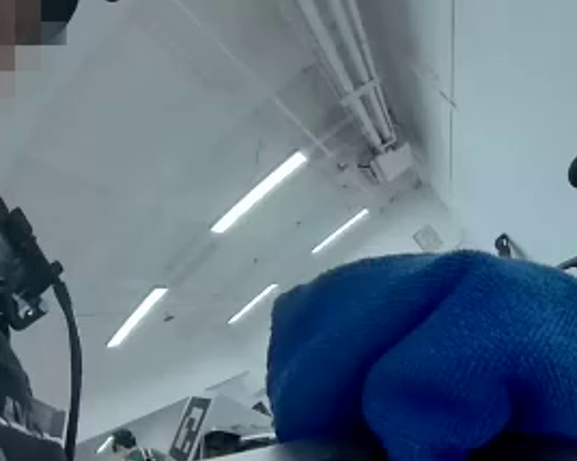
Judging by depth only, is the spot at column 526, row 145 nearer to the viewer than the spot at column 431, row 235? Yes or no?
Yes.

Judging by depth only, is the spot at column 192, row 42 nearer to the viewer than the spot at column 326, row 119? Yes or no?
Yes.

How far is the spot at column 227, row 95 from me, looking through this camera?
3.24 metres.

Estimate how far the spot at column 526, row 145 lies from the spot at column 431, row 235 in the physical scene.
4.24 metres.

Say whether the spot at column 181, row 138 is located less than 2 metres from the camera that shot this. Yes or no?
No.

Need depth of the spot at column 296, row 39 from the camera.
3.04 metres.

What's the 3D distance the spot at column 227, row 95 to the spot at column 296, row 39?
0.82 metres.

